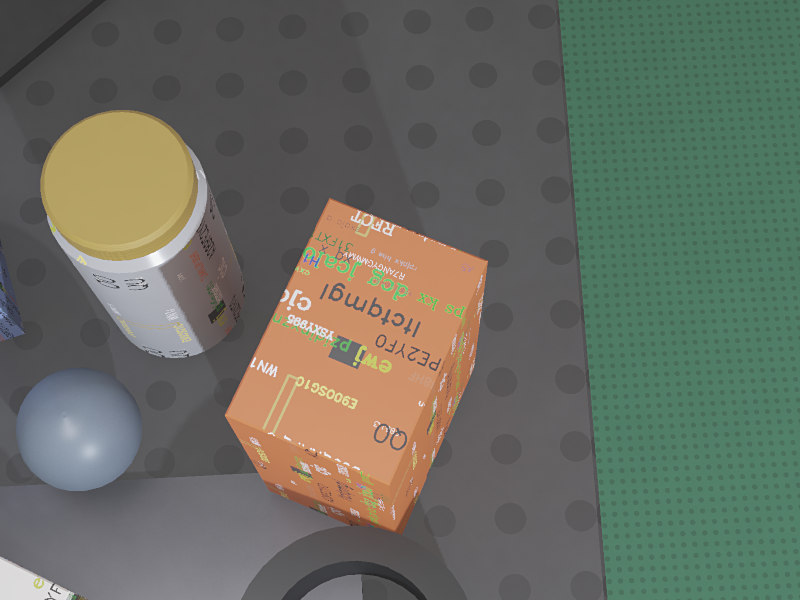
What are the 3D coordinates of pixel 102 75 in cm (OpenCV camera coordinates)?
(-15.7, -11.8, 72.5)

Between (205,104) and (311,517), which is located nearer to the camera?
(311,517)

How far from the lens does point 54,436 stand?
0.61 meters

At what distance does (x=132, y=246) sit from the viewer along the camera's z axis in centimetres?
53.5

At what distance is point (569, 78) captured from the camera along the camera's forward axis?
1650 millimetres

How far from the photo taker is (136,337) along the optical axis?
0.65 m

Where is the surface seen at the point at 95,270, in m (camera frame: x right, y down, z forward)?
(-0.123, -0.012, 0.554)

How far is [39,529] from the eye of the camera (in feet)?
2.13

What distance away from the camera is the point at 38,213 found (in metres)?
0.70

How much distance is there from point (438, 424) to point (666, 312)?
3.280 feet

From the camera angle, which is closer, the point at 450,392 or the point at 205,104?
the point at 450,392

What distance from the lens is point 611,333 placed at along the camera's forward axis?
60.99 inches

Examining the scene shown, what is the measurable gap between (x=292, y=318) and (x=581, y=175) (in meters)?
1.13

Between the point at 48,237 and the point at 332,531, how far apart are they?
0.730 ft

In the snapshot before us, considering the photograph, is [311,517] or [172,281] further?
[311,517]

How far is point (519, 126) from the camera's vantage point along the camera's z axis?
28.03 inches

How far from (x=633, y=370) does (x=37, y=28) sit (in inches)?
37.66
